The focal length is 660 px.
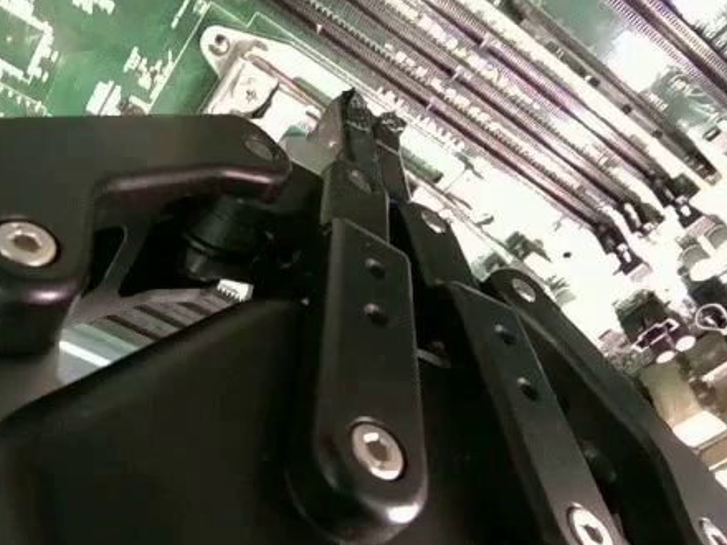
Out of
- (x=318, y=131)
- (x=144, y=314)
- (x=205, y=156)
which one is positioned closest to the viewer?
(x=205, y=156)

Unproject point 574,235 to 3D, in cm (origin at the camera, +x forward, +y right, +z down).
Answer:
(21.3, 6.6, -1.2)

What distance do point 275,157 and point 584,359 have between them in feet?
0.22

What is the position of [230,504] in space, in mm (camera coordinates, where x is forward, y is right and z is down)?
(63, -13, 23)

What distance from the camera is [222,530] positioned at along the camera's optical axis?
0.06m

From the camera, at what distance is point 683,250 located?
218 mm

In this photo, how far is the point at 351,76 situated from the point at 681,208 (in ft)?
0.32

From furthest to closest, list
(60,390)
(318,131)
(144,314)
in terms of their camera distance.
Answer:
(144,314) → (318,131) → (60,390)

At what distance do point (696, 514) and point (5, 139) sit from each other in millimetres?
111

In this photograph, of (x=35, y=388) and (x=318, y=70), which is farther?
(x=318, y=70)

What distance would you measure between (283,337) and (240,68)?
10.1cm

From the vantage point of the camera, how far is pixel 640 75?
0.591ft

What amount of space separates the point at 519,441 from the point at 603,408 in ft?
0.11

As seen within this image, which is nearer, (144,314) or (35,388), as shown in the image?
(35,388)

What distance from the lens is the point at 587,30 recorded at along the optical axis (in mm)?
172

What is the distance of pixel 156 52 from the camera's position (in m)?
0.17

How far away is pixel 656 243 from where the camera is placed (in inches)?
7.66

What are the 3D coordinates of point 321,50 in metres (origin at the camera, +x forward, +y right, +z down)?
(0.168, -0.011, -0.057)

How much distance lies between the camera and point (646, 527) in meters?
0.10

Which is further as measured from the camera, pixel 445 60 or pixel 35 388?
pixel 445 60

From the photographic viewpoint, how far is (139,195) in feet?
0.31

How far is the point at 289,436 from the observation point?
0.243 feet

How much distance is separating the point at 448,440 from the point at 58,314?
53mm
